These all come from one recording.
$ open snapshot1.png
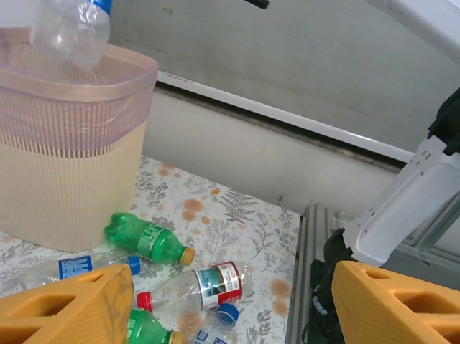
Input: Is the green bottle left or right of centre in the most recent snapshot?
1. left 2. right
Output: 1
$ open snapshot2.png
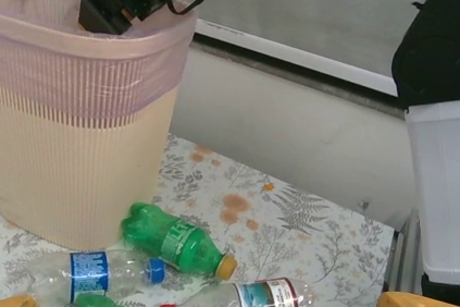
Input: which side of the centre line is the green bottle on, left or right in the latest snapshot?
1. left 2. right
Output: 1
